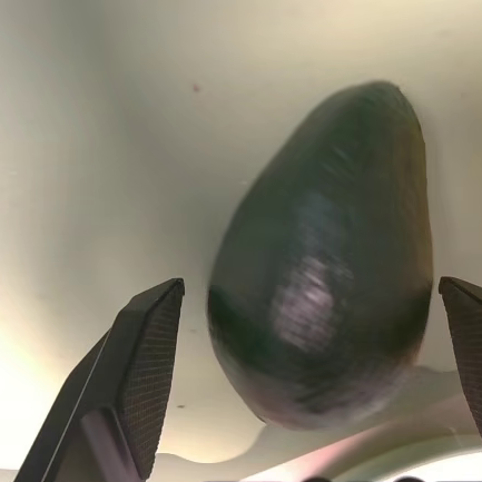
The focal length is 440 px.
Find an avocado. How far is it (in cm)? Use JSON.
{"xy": [323, 273], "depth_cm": 9.4}
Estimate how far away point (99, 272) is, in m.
0.133
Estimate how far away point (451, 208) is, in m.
0.147
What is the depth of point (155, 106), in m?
0.121
